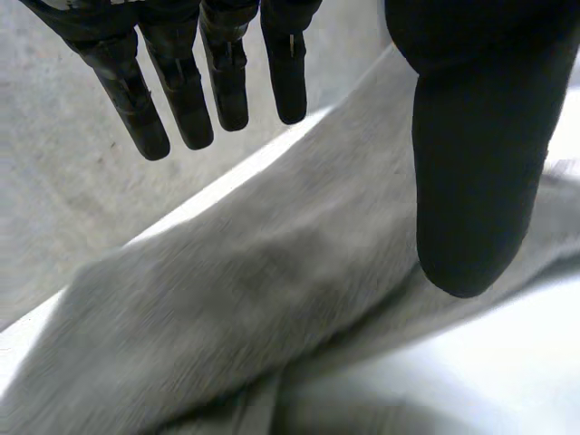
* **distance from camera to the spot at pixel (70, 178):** 62.1 centimetres
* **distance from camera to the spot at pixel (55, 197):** 60.7 centimetres
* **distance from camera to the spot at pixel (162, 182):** 72.9 centimetres
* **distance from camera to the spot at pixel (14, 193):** 57.0 centimetres
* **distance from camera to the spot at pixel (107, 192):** 66.0 centimetres
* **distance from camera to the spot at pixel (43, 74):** 59.4 centimetres
